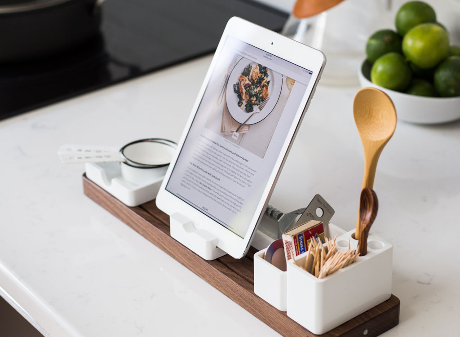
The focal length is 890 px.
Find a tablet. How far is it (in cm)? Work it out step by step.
Pixel: (261, 140)
Edge pixels: (204, 228), (276, 33)
Size in pixels = sqrt((276 - 204)^2 + (228 - 33)^2) = 208 px
True size ≈ 19.3 cm
Depth = focal length * true size / size in pixels = 890 * 19.3 / 208 = 82.6 cm
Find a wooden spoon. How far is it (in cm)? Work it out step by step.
Pixel: (373, 129)
Edge pixels: (358, 238), (376, 89)
Size in pixels = sqrt((376 - 358)^2 + (238 - 89)^2) = 150 px
True size ≈ 12.9 cm
Depth = focal length * true size / size in pixels = 890 * 12.9 / 150 = 76.5 cm
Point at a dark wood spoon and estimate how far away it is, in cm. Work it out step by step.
Pixel: (366, 217)
Edge pixels: (361, 255), (370, 188)
Size in pixels = sqrt((370 - 361)^2 + (255 - 188)^2) = 68 px
True size ≈ 5.6 cm
Depth = focal length * true size / size in pixels = 890 * 5.6 / 68 = 73.3 cm
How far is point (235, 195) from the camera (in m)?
0.821
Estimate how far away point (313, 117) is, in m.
1.157
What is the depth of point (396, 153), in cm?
106.3
